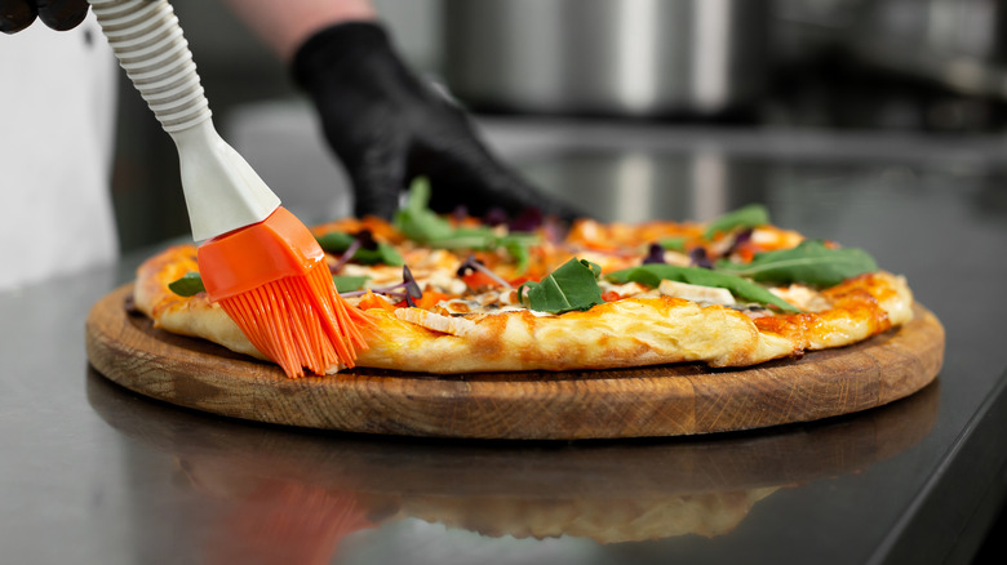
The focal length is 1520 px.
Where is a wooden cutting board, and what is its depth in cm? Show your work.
Pixel: (513, 395)
Opposite edges: (93, 363), (919, 388)
Apparent size = √((919 - 93)² + (388 - 363)²) = 826 px
Actual size ≈ 26.7 cm
Depth = focal length · actual size / apparent size = 1520 · 26.7 / 826 = 49.1 cm
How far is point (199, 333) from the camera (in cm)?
52.7
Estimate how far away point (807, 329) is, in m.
0.528
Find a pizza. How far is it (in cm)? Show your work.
Pixel: (567, 292)
Opposite edges: (134, 292), (909, 292)
Apparent size = 909 - 134 = 775 px
Actual size ≈ 28.6 cm
Depth = focal length · actual size / apparent size = 1520 · 28.6 / 775 = 56.1 cm
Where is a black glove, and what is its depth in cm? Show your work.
Pixel: (402, 130)
Opposite edges: (301, 48), (569, 218)
Apparent size = √((569 - 301)² + (218 - 48)²) = 317 px
Actual size ≈ 17.7 cm
Depth = focal length · actual size / apparent size = 1520 · 17.7 / 317 = 84.9 cm
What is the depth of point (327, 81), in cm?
84.8
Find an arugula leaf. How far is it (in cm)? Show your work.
Pixel: (700, 279)
Opposite edges: (610, 274), (798, 310)
Apparent size = √((798 - 610)² + (310 - 274)²) = 191 px
Actual size ≈ 7.2 cm
Depth = focal length · actual size / apparent size = 1520 · 7.2 / 191 = 57.3 cm
